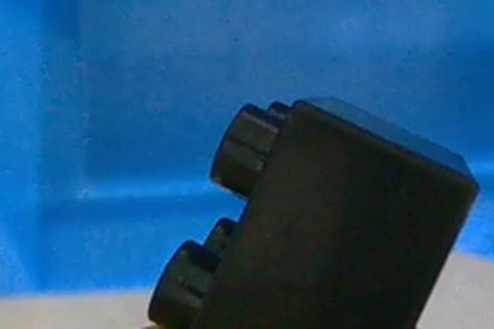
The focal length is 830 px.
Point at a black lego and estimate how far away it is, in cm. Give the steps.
Position in the image: (325, 281)
Edge pixels: (211, 233), (416, 327)
Size in pixels = √((416 - 211)² + (327 - 233)²) = 226 px
Real size ≈ 2.3 cm
Depth = focal length × real size / size in pixels = 830 × 2.3 / 226 = 8.4 cm
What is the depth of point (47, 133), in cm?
18.5
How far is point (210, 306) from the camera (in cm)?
7.8
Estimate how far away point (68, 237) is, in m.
0.172
